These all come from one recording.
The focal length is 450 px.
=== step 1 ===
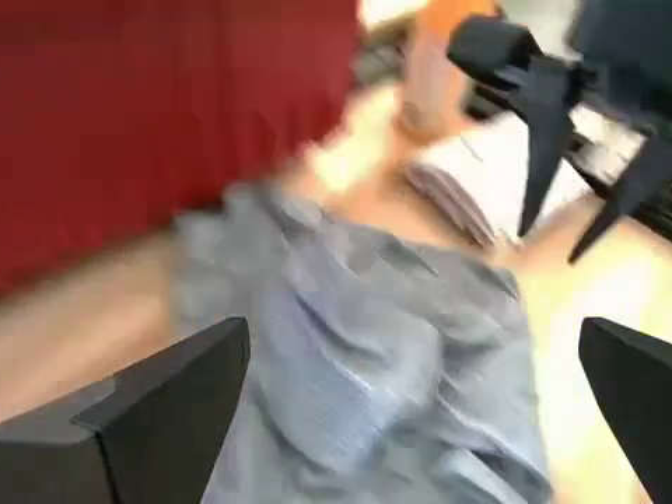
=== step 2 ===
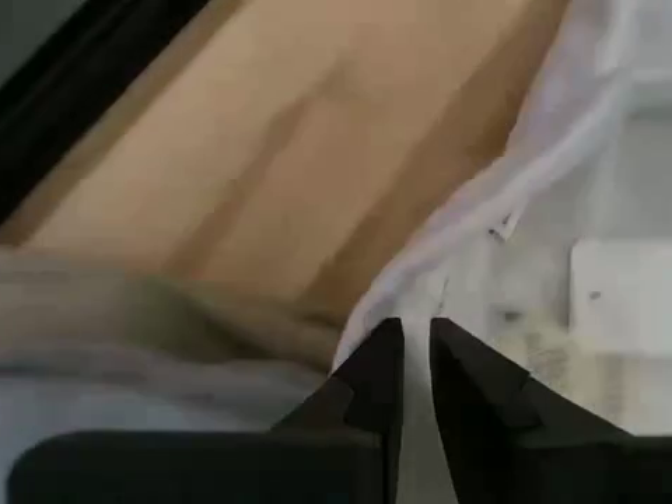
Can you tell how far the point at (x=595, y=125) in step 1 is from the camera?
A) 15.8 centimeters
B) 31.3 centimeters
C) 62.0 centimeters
C
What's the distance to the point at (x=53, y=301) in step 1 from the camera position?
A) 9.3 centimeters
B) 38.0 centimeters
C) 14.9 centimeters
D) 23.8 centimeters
B
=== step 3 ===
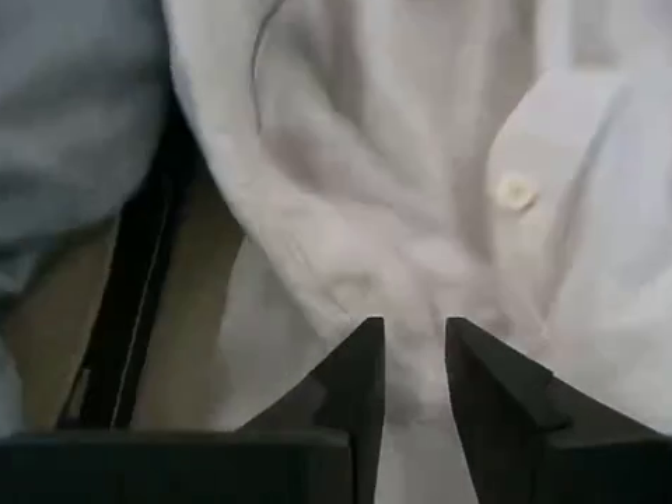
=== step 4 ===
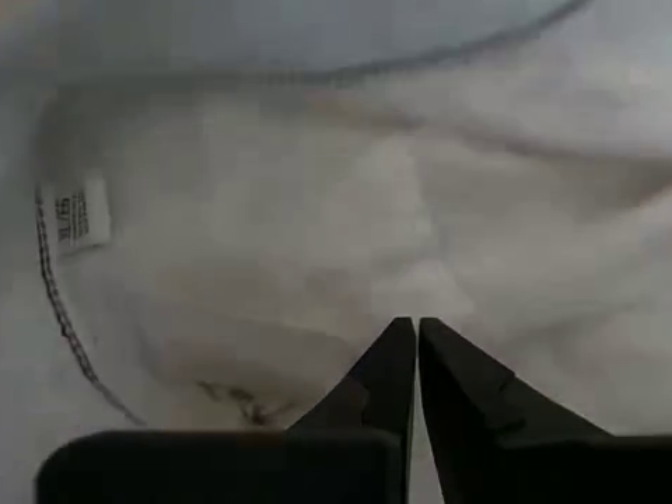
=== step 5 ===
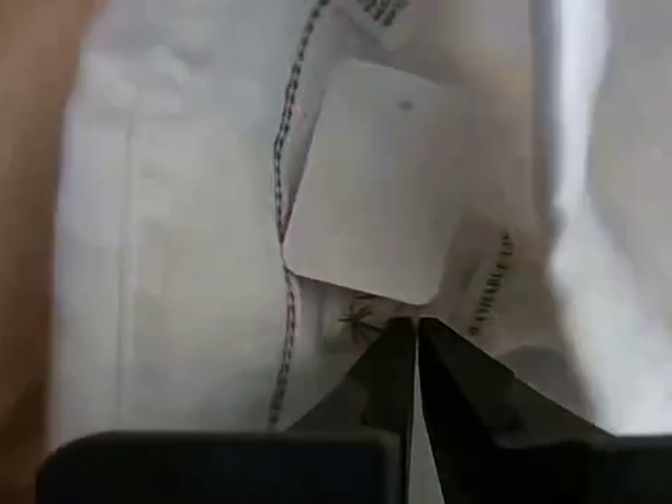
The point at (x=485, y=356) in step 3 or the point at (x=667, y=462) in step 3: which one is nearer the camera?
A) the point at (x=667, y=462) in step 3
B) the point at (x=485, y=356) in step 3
A
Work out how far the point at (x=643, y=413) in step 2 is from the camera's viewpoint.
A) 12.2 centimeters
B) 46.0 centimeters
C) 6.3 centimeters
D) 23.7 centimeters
A
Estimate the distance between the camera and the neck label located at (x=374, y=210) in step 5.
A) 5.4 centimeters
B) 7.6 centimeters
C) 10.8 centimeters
C
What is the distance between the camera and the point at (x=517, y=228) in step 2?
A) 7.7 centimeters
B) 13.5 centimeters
B
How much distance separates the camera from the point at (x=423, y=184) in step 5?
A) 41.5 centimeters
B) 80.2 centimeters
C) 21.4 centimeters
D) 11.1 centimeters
D
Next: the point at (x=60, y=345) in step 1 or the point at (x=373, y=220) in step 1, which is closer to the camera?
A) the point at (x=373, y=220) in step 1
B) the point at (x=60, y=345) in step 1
B
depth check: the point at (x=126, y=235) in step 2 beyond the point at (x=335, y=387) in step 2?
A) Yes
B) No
A
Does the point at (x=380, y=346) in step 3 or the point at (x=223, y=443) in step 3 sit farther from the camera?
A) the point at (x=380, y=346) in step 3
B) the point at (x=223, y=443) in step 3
A
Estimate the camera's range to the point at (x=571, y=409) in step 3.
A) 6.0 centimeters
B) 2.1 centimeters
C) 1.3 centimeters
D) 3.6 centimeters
A
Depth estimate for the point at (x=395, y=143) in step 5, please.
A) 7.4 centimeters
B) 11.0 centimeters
B
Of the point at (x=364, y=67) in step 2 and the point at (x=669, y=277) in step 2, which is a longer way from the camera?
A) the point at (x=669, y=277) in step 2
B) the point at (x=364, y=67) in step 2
B
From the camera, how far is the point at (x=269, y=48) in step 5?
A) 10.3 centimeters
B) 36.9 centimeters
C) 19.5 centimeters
A
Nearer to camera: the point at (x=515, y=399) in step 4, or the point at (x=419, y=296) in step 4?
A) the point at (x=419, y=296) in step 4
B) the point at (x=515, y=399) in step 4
B
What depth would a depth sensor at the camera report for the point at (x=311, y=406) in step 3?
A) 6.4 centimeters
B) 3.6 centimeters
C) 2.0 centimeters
A
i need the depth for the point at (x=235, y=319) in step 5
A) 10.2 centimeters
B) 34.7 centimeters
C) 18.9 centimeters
A
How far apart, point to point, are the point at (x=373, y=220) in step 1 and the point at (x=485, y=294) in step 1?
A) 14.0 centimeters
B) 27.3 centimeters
A
